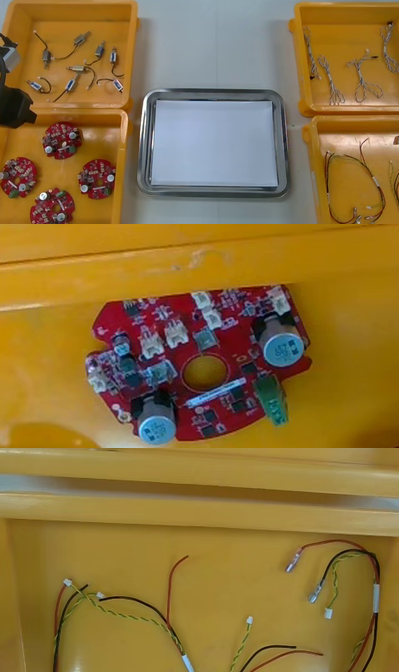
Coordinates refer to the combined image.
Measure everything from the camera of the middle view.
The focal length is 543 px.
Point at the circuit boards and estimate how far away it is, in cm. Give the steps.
Pixel: (198, 364)
Edges: (87, 377), (304, 355)
Size in pixels = sqrt((304 - 87)^2 + (377 - 355)^2) = 218 px
Actual size ≈ 8.9 cm
Depth = focal length * actual size / size in pixels = 543 * 8.9 / 218 = 22.2 cm
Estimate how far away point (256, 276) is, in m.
0.16
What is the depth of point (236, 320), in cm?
22.1
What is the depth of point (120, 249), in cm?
15.7
